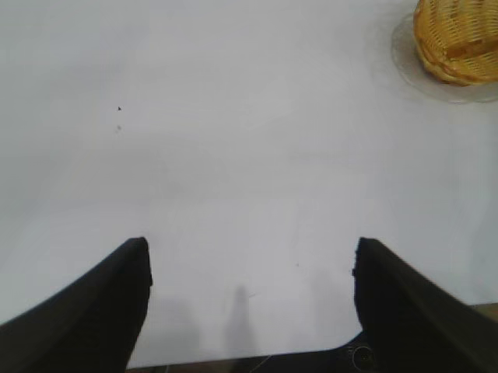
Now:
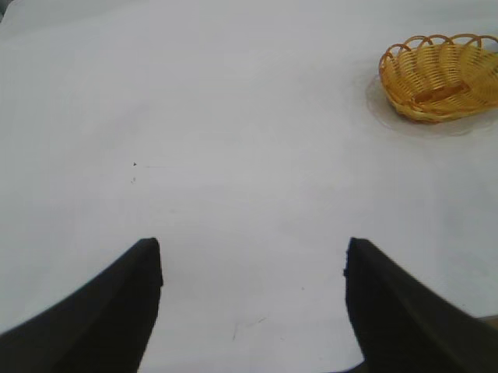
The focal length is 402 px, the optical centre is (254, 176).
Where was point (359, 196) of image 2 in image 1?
[368, 169]
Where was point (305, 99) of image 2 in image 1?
[321, 41]
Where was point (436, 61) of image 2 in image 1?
[480, 5]
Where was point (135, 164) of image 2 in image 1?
[119, 108]
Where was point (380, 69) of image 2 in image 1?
[416, 14]
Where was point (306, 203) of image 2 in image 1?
[311, 172]
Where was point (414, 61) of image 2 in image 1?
[455, 5]
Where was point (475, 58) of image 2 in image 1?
out of view
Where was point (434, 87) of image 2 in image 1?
[471, 39]
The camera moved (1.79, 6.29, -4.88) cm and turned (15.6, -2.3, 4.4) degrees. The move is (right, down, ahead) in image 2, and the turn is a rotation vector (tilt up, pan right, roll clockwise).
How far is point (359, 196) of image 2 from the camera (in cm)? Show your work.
Match in image 1: (368, 169)
Lens distortion: small
With the camera's turn undone = (368, 169) rotated by (-15.6, 2.3, -4.4) degrees = (393, 271)
Parallax in y = 271 − 196 = 75 px
Pixels from centre = 271 − 176 = 95 px
Depth = (focal length × move down − pixels from centre × move ahead) ÷ parallax = (402 × 6.29 − 95 × (-4.88)) ÷ 75 = (2528.58 − (-463.6)) ÷ 75 = 2992.18 ÷ 75 = 39.9 cm
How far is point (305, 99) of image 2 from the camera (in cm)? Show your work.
Match in image 1: (321, 41)
Lens distortion: small
With the camera's turn undone = (321, 41) rotated by (-15.6, 2.3, -4.4) degrees = (328, 150)
Parallax in y = 150 − 99 = 51 px
Pixels from centre = 150 − 176 = -26 px
Depth = (focal length × move down − pixels from centre × move ahead) ÷ parallax = (402 × 6.29 − (-26) × (-4.88)) ÷ 51 = (2528.58 − 126.88) ÷ 51 = 2401.7 ÷ 51 = 47.1 cm
